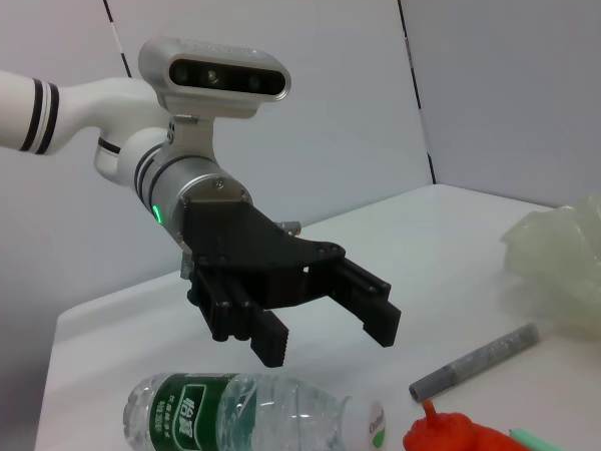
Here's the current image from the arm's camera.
[request] Given the spot at pixel (x=429, y=358) and the spot at pixel (x=200, y=448), return the one farther from the camera.
[reply] For the spot at pixel (x=429, y=358) versus the spot at pixel (x=200, y=448), the deeper object is the spot at pixel (x=429, y=358).
[request] Given the spot at pixel (x=387, y=332) and the spot at pixel (x=471, y=308), return the one farther from the camera.
[reply] For the spot at pixel (x=387, y=332) versus the spot at pixel (x=471, y=308), the deeper object is the spot at pixel (x=471, y=308).
[request] Given the spot at pixel (x=421, y=415) and the spot at pixel (x=269, y=303), return the one farther from the camera.
[reply] For the spot at pixel (x=421, y=415) versus the spot at pixel (x=269, y=303), the deeper object is the spot at pixel (x=421, y=415).
[request] If I drew a straight line from the spot at pixel (x=220, y=289) to the spot at pixel (x=387, y=332), how long would it be?
[reply] Straight-line distance, the spot at pixel (x=220, y=289) to the spot at pixel (x=387, y=332): 9 centimeters.
[request] Tell me the distance from the camera to the spot at pixel (x=220, y=289).
[reply] By my estimate, the spot at pixel (x=220, y=289) is 30 centimeters from the camera.
